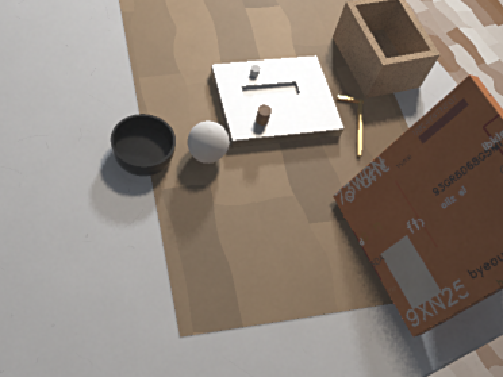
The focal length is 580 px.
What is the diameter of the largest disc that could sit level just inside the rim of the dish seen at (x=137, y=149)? 0.061 m
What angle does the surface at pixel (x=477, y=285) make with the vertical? 28°
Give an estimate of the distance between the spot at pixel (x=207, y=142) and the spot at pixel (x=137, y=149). 0.078 m
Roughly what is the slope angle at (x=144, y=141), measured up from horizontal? 0°
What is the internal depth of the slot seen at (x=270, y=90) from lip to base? 0.005 m
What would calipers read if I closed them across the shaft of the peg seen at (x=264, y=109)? 0.015 m
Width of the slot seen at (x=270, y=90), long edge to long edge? 0.019 m
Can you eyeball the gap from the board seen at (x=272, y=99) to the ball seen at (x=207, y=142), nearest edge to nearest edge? 0.008 m
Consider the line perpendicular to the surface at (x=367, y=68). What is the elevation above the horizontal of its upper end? 0°
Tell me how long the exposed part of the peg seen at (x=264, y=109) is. 0.017 m
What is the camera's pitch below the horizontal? 56°
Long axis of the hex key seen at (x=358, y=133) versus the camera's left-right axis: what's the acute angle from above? 84°
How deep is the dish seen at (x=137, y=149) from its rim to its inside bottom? 0.017 m
